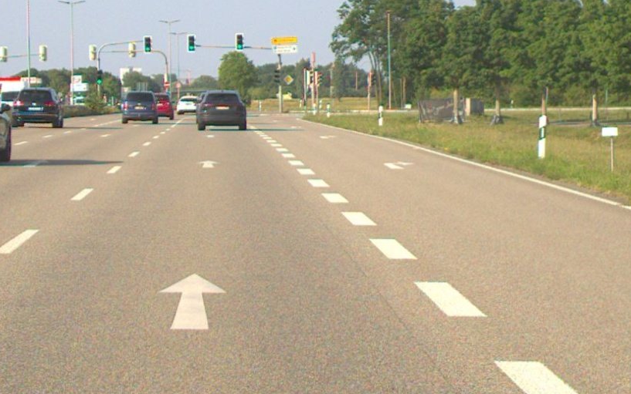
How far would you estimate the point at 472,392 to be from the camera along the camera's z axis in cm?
1350

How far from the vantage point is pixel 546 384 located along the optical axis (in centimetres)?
1389

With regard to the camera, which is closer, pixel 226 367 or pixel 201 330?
pixel 226 367

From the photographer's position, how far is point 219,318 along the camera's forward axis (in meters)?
17.6

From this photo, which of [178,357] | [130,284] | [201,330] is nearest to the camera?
[178,357]

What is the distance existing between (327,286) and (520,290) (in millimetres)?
1473

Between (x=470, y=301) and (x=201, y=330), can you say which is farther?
(x=470, y=301)

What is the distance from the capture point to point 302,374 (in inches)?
563

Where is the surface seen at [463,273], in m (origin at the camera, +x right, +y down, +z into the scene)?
(1.22, 0.63, 21.95)

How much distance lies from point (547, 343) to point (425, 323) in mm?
1331

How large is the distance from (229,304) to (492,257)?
600 cm

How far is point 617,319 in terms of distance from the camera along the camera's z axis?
1784 centimetres

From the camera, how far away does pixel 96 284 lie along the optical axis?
2035cm

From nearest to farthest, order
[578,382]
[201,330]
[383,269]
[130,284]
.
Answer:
[578,382]
[201,330]
[130,284]
[383,269]

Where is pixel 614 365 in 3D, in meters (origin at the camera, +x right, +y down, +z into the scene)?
(1.67, 0.94, 14.88)

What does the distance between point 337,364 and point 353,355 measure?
0.58 meters

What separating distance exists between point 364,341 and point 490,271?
20.4 ft

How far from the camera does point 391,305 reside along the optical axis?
18724 millimetres

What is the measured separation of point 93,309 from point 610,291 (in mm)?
4233

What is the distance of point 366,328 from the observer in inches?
673

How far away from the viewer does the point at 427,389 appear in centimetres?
1352

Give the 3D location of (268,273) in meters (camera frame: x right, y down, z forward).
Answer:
(-0.39, 0.62, 21.77)

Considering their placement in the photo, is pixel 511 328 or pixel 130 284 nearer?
pixel 511 328
